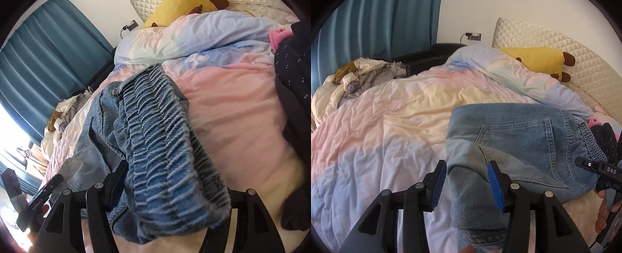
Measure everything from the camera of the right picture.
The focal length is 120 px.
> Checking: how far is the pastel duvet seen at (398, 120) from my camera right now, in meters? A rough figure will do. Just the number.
0.28
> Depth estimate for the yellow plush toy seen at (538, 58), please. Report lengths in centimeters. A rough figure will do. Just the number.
46
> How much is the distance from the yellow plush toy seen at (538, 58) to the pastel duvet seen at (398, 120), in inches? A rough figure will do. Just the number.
28
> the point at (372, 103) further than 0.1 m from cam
yep
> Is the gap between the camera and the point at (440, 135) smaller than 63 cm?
yep
